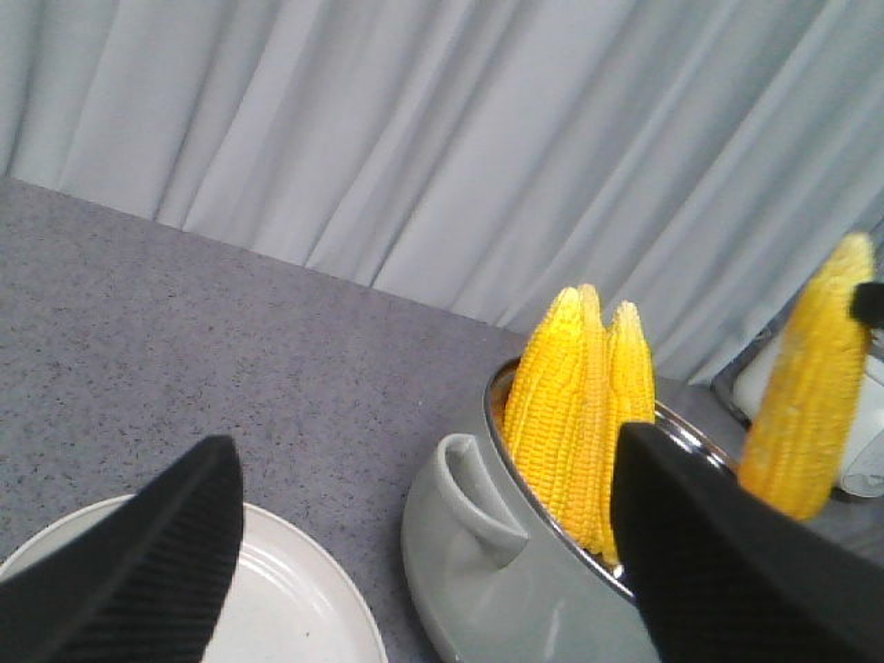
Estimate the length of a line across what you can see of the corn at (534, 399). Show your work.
Actual span ≈ 4.6 cm
Opposite edges: (508, 398), (582, 403)
Span in the image = √((582 - 508)² + (403 - 398)²) = 74 px
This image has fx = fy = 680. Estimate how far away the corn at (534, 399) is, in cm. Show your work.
Distance = focal length · actual span / span in the image = 680 · 4.6 / 74 = 42.3 cm
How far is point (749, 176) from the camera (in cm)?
86.4
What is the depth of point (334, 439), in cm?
53.7
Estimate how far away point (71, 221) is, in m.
0.620
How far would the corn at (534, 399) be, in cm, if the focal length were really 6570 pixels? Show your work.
Distance = focal length · actual span / span in the image = 6570 · 4.6 / 74 = 408.4 cm
